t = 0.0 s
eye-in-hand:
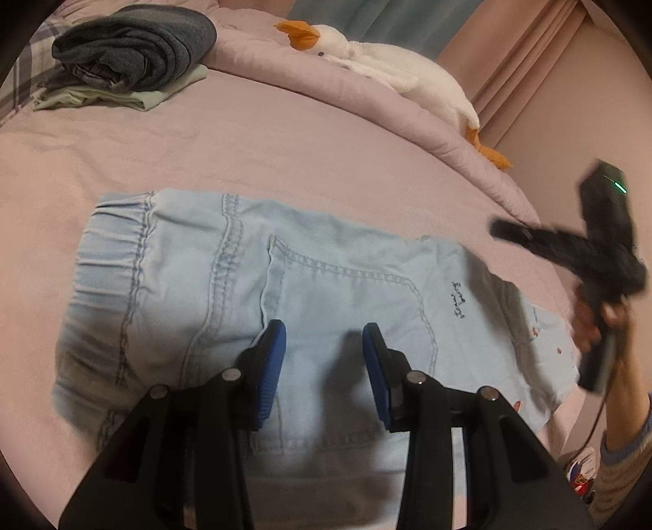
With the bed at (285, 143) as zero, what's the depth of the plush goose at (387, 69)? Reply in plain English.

It's 0.259 m farther away.

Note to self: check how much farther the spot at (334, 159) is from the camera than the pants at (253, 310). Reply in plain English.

It's 0.135 m deeper.

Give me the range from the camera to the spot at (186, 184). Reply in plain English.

Approximately 0.158 m.

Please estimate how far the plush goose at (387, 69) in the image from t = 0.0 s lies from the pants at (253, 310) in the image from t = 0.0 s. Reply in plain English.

About 0.702 m.

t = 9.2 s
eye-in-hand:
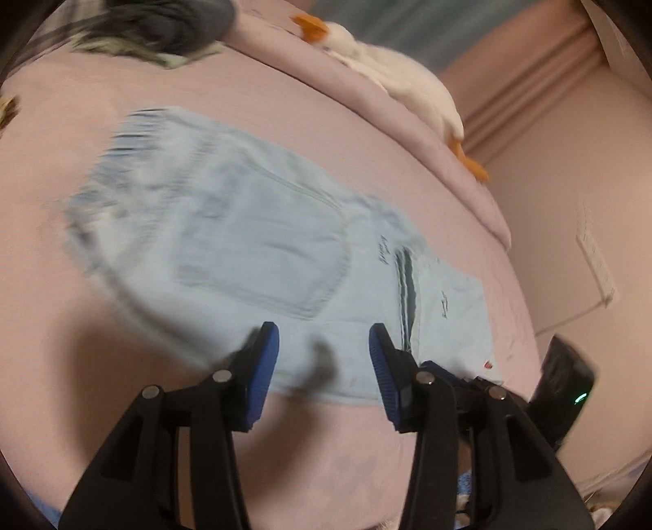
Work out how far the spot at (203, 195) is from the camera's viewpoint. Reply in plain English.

About 0.154 m from the camera.

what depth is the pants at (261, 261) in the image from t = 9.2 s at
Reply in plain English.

Approximately 0.163 m.

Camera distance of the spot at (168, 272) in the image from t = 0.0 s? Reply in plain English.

Around 0.118 m.

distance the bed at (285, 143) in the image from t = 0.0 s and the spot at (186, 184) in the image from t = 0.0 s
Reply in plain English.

Best guess: 0.127 m.

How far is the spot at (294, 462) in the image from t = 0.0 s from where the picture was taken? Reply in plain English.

Around 0.096 m.

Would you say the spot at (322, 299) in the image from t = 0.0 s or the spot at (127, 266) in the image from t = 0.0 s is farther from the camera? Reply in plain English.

The spot at (322, 299) in the image from t = 0.0 s is further away.

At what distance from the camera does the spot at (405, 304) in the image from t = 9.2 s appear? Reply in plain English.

I'd estimate 0.233 m.

